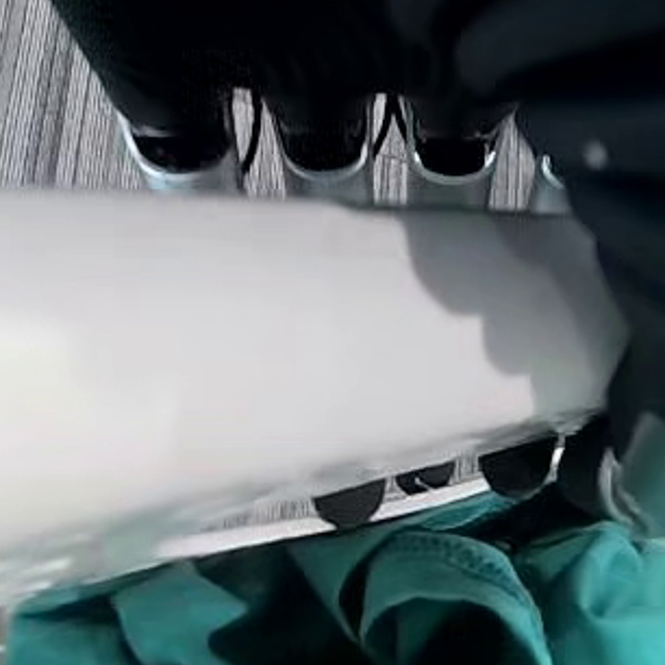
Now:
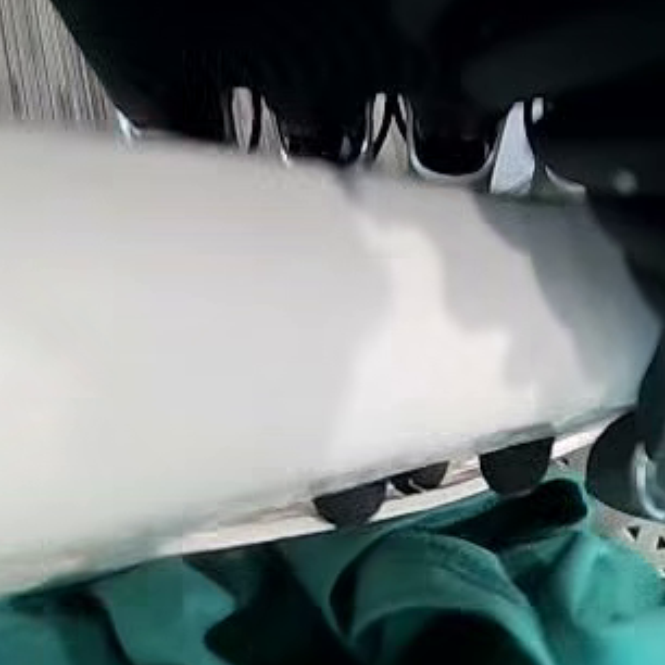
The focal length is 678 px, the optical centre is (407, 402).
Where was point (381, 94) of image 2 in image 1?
on the gripper
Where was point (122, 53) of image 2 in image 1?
on the gripper
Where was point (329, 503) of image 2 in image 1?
on the gripper
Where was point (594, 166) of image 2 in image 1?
on the gripper
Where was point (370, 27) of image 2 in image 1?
on the gripper
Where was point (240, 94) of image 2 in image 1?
on the gripper
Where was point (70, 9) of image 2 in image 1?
on the gripper
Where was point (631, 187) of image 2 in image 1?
on the gripper
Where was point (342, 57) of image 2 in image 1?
on the gripper
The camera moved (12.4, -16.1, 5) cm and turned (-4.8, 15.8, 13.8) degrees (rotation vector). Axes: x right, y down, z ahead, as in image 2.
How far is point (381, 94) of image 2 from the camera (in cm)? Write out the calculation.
Same point in image 1: it moves with the camera, so can't triangulate
Depth ~ 8.3 cm
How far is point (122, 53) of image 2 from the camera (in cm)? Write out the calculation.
Same point in image 1: it moves with the camera, so can't triangulate
Depth ~ 7.8 cm
